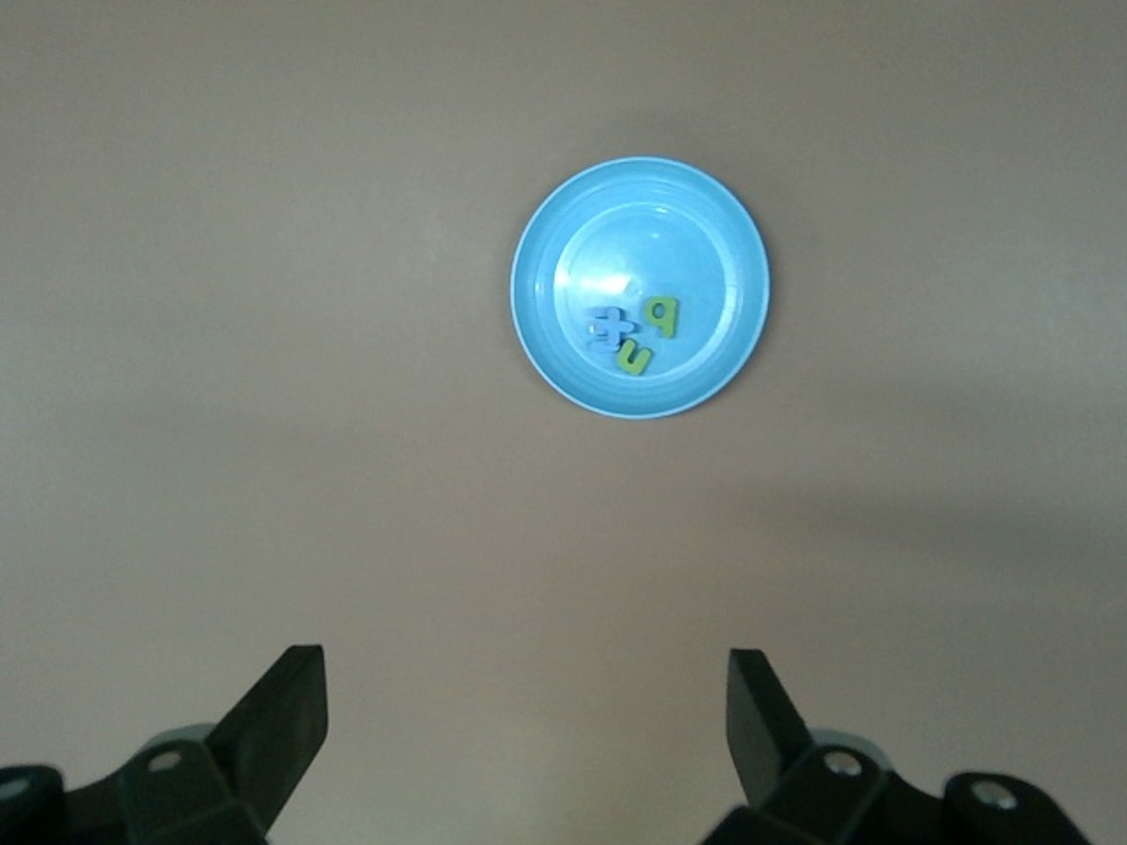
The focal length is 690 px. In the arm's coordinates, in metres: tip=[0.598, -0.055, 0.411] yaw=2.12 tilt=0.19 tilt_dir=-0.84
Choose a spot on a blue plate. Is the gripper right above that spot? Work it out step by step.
Blue plate: at (687, 231)
Going straight down, the gripper lands at: (648, 444)
Offset right in the picture ≈ 0.032 m
Offset up in the picture ≈ 0.168 m
Picture right, in the arm's axes = (cos(yaw), sin(yaw)) = (cos(2.12), sin(2.12)) = (-0.522, 0.853)
Picture up, in the arm's axes = (-sin(yaw), cos(yaw)) = (-0.853, -0.522)
Move = offset right × picture right + offset up × picture up = 0.032 × (-0.522, 0.853) + 0.168 × (-0.853, -0.522) = (-0.160, -0.060) m
Target = tip + move = (0.598, -0.055) + (-0.160, -0.060) = (0.438, -0.115) m
Distance to move = √((-0.160)² + (-0.060)²) = 0.171 m
Lined up (within 0.02 m)? 0.171 ≥ 0.02, so no
